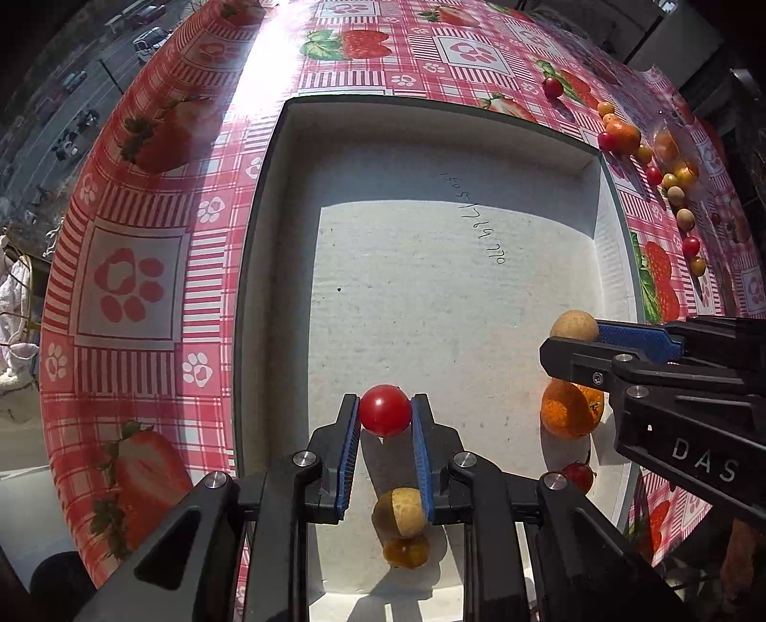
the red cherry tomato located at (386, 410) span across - 20mm
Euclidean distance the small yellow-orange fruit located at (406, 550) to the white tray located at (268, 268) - 150mm
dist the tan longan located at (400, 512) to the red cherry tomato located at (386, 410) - 49mm
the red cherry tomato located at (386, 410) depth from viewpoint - 105mm
